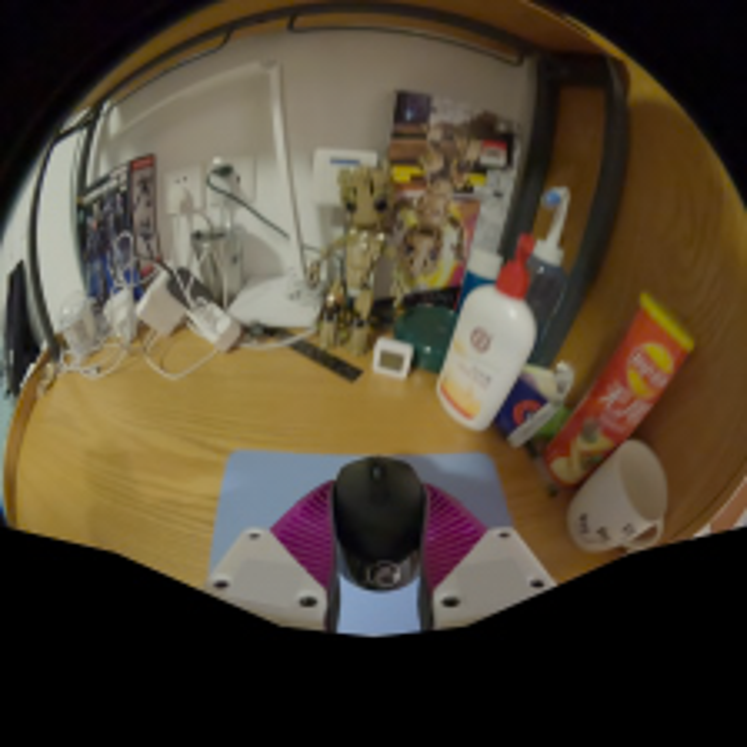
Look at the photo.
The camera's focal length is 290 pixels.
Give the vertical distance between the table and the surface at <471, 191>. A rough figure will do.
0.21 meters.

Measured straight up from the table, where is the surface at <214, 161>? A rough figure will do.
0.25 meters.

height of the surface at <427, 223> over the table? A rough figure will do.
0.15 meters.

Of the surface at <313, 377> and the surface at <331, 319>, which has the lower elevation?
The surface at <313, 377>.

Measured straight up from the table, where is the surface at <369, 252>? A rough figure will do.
0.11 meters.

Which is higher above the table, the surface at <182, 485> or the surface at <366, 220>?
The surface at <366, 220>.

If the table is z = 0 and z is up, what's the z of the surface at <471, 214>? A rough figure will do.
0.18 meters.

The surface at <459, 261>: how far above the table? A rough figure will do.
0.10 meters.

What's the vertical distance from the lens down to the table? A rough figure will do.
0.24 meters.

